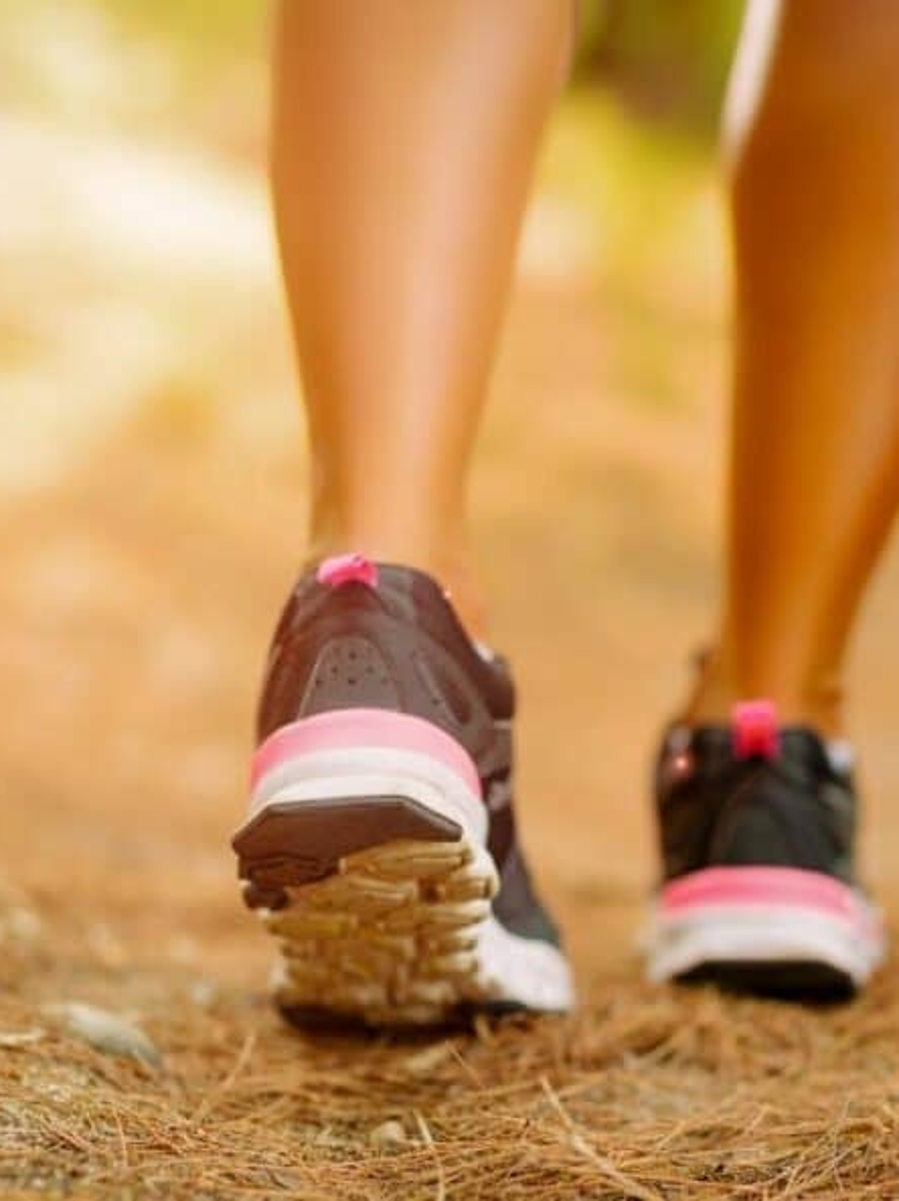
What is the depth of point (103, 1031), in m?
1.719
